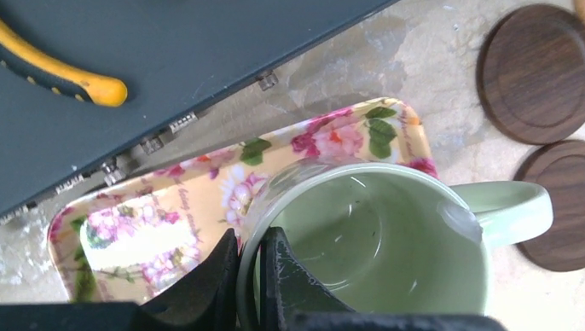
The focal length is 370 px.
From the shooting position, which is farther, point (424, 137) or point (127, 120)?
point (424, 137)

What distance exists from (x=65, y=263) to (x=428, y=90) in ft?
0.76

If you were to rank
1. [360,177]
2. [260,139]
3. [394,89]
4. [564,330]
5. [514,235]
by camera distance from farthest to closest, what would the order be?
1. [564,330]
2. [394,89]
3. [260,139]
4. [360,177]
5. [514,235]

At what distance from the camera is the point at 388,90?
0.23m

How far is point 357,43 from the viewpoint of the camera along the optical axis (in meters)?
0.22

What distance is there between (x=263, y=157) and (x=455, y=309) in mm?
122

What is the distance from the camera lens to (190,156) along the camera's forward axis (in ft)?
0.67

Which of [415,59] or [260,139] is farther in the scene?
[415,59]

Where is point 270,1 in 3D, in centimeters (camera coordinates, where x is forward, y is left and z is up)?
(16.6, 1.0, 7.4)

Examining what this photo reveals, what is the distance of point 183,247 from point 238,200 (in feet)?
0.13

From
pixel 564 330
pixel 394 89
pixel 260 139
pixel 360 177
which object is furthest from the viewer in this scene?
pixel 564 330

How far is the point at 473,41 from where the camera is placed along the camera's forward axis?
0.782 ft

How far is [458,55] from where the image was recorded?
0.777 feet

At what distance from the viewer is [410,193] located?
139mm

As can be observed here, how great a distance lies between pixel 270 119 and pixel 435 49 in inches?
4.46

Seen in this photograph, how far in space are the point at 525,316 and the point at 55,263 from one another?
29.8 cm

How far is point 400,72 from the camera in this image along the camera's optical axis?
22.9 cm

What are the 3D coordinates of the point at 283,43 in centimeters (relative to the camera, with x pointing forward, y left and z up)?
(16.8, 0.4, 5.5)

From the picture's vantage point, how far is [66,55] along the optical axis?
0.15 m

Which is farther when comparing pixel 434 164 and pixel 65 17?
pixel 434 164

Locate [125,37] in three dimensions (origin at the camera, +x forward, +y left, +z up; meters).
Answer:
(0.154, 0.071, 0.054)

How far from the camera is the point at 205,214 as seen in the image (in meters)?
0.20

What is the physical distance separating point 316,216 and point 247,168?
60 millimetres
